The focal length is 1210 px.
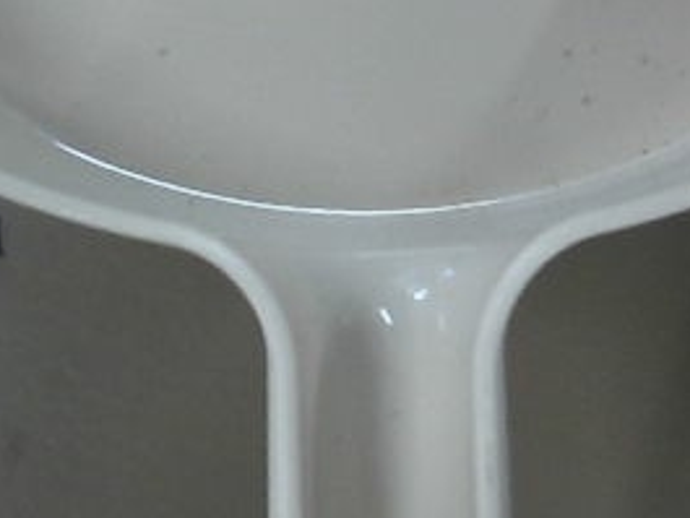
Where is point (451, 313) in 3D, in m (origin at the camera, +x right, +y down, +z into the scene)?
(0.015, 0.008, 0.167)

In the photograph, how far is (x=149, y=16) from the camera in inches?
9.29

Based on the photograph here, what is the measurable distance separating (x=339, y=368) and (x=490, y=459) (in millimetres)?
24

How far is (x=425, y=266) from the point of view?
17.0 centimetres

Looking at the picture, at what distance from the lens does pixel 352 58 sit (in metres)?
0.237

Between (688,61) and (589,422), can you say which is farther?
(589,422)

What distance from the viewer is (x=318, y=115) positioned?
0.770ft

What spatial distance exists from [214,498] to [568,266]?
4.43 inches

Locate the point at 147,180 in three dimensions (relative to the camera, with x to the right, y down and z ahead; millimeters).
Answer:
(-37, -15, 225)

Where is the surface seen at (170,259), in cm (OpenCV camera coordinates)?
(-4.7, 0.0, 32.3)

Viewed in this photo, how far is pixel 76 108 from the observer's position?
0.758 ft

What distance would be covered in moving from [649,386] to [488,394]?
0.568 ft

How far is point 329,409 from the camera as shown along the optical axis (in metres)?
0.165

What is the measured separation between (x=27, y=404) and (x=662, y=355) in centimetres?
16.9

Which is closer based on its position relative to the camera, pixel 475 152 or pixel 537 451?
pixel 475 152

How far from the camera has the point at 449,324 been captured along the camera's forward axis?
16.7cm

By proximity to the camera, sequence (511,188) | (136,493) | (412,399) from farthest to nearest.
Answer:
(136,493) → (511,188) → (412,399)

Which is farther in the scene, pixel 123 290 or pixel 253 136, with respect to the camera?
pixel 123 290

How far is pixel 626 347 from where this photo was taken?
0.322 meters

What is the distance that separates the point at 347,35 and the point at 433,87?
20mm

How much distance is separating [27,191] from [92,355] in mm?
145

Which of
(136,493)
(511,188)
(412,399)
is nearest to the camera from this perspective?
(412,399)

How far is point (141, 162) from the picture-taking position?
23.0cm
